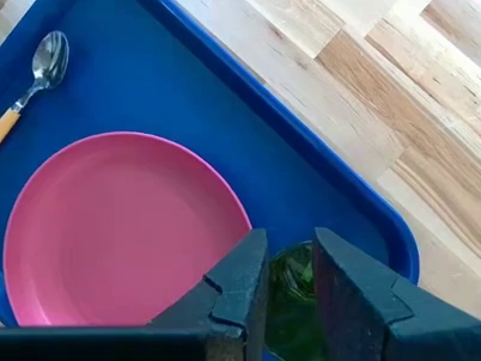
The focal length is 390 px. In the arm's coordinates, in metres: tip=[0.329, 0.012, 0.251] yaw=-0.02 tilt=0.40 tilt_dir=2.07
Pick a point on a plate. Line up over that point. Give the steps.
Plate: at (127, 218)
Spot straight below the gripper: (325, 194)
Offset right in the picture ≈ -0.194 m
Offset up in the picture ≈ -0.026 m
Picture right, in the arm's axes = (cos(yaw), sin(yaw)) = (cos(-0.02), sin(-0.02)) = (1.000, -0.020)
Picture up, in the arm's axes = (-sin(yaw), cos(yaw)) = (0.020, 1.000)
Move = offset right × picture right + offset up × picture up = -0.194 × (1.000, -0.020) + (-0.026) × (0.020, 1.000) = (-0.195, -0.022) m
New position = tip + move = (0.329, 0.012) + (-0.195, -0.022) = (0.134, -0.010) m
Distance to move = √((-0.195)² + (-0.022)²) = 0.196 m
Lined up before the move (within 0.02 m)? 0.196 ≥ 0.02, so no
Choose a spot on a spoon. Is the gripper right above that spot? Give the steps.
Spoon: at (50, 56)
Spot straight below the gripper: (325, 194)
Offset right in the picture ≈ -0.273 m
Offset up in the picture ≈ 0.137 m
Picture right, in the arm's axes = (cos(yaw), sin(yaw)) = (cos(-0.02), sin(-0.02)) = (1.000, -0.020)
Picture up, in the arm's axes = (-sin(yaw), cos(yaw)) = (0.020, 1.000)
Move = offset right × picture right + offset up × picture up = -0.273 × (1.000, -0.020) + 0.137 × (0.020, 1.000) = (-0.270, 0.142) m
New position = tip + move = (0.329, 0.012) + (-0.270, 0.142) = (0.059, 0.154) m
Distance to move = √((-0.270)² + 0.142²) = 0.305 m
Lined up (within 0.02 m)? 0.305 ≥ 0.02, so no
